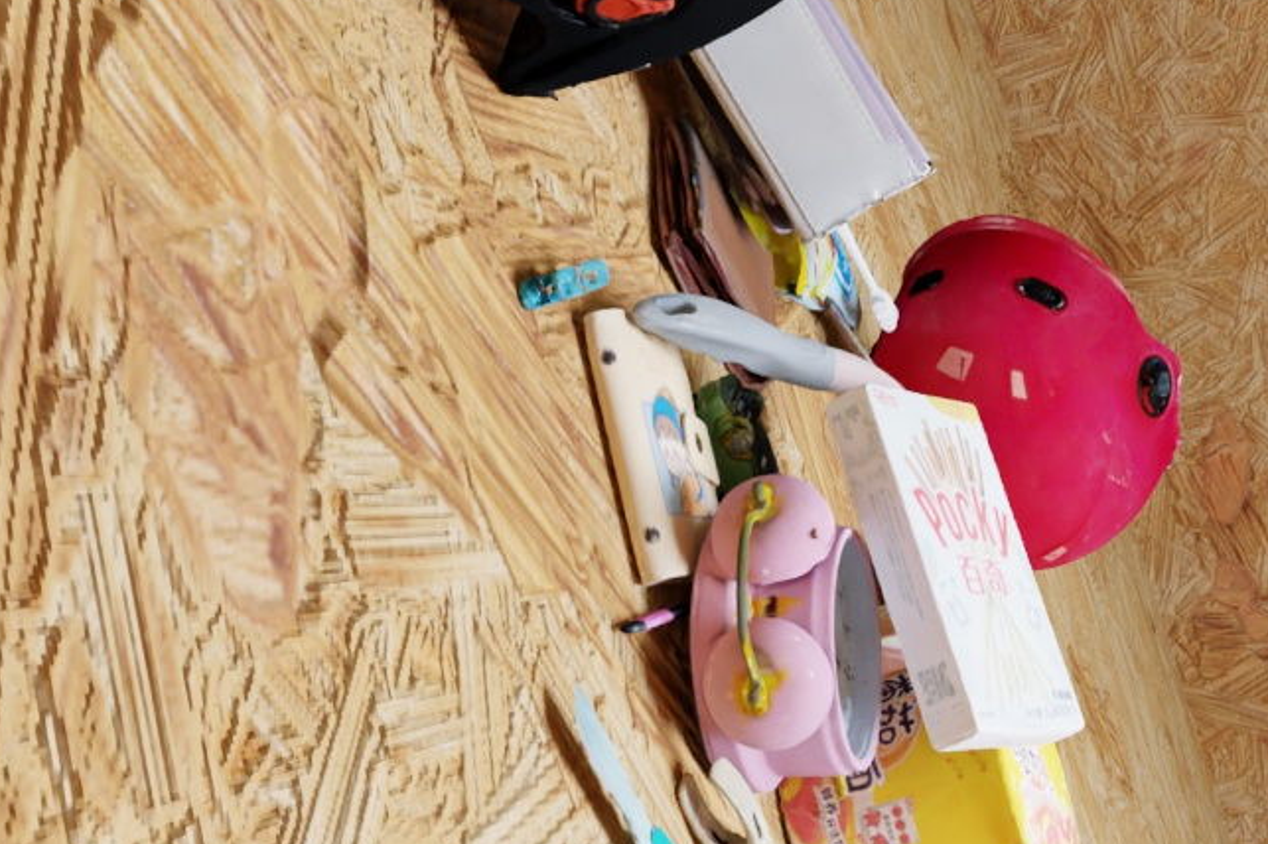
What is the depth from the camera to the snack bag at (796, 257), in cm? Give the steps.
Edges: (735, 192), (855, 329)
Real span across the view ≈ 11.4 cm
Span in the image = √((855 - 735)² + (329 - 192)²) = 182 px
Focal length ≈ 1810 px
Distance = focal length × real span / span in the image = 1810 × 11.4 / 182 = 113.4 cm
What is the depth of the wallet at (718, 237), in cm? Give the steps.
Edges: (658, 127), (776, 325)
Real span across the view ≈ 12.2 cm
Span in the image = √((776 - 658)² + (325 - 127)²) = 230 px
Distance = focal length × real span / span in the image = 1810 × 12.2 / 230 = 96.0 cm
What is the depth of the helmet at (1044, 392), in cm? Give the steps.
Edges: (932, 235), (1143, 508)
Real span across the view ≈ 22.3 cm
Span in the image = √((1143 - 932)² + (508 - 235)²) = 345 px
Distance = focal length × real span / span in the image = 1810 × 22.3 / 345 = 117.0 cm
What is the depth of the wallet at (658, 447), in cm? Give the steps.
Edges: (620, 309), (681, 580)
Real span across the view ≈ 11.9 cm
Span in the image = √((681 - 620)² + (580 - 309)²) = 278 px
Distance = focal length × real span / span in the image = 1810 × 11.9 / 278 = 77.5 cm
